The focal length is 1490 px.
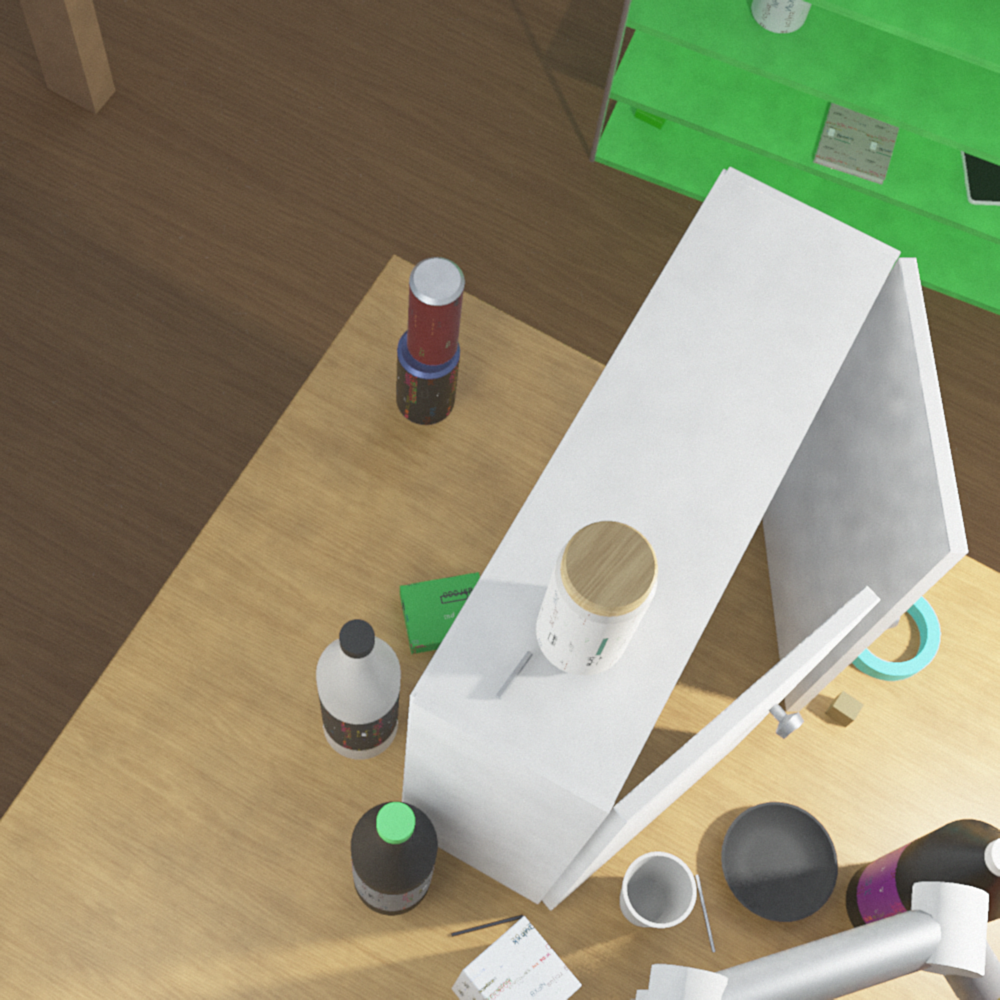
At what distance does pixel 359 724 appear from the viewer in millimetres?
1368

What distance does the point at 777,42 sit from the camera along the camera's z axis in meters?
2.325

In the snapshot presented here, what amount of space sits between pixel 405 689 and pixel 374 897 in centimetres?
24.9

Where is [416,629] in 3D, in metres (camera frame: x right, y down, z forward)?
(-0.086, 0.134, 1.535)

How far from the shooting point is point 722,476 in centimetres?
112.1

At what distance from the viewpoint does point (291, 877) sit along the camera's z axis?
1.457 metres

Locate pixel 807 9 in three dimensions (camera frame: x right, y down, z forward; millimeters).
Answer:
(474, -757, 2297)

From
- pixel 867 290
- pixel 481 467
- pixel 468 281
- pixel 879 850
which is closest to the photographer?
pixel 867 290

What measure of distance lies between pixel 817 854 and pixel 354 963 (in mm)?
472

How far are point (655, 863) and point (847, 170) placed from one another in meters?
1.426

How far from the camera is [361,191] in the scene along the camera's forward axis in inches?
102.51

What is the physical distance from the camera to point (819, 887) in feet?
4.852

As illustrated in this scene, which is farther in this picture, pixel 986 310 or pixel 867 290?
pixel 986 310

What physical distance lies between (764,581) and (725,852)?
0.989 feet

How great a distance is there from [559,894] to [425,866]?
159mm

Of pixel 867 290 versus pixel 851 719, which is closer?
pixel 867 290

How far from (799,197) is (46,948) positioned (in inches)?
72.50

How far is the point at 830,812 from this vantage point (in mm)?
1522

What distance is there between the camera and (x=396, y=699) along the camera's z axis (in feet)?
4.523

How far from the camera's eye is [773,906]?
1.472 metres

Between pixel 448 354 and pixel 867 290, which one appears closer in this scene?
pixel 867 290

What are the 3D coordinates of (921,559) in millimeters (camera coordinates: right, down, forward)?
(331, 47, 1169)

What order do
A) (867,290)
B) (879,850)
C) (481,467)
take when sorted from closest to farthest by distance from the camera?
(867,290) → (879,850) → (481,467)
